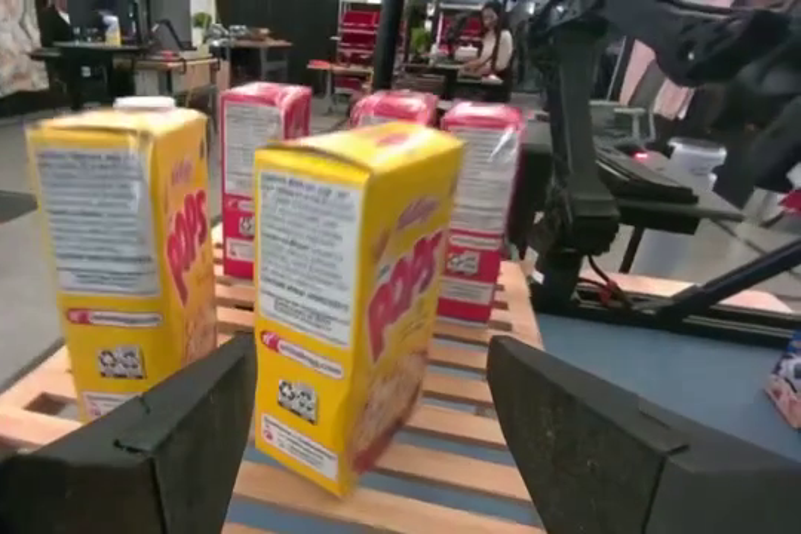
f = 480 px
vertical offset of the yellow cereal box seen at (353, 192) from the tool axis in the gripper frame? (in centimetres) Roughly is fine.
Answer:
3 centimetres up
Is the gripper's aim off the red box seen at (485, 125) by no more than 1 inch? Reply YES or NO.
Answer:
NO
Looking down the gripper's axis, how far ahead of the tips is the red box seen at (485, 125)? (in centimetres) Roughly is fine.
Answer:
16 centimetres
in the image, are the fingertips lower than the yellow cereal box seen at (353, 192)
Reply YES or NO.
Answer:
YES
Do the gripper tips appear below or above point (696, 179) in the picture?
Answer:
below
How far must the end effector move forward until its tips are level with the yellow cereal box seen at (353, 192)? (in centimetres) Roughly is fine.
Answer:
3 centimetres
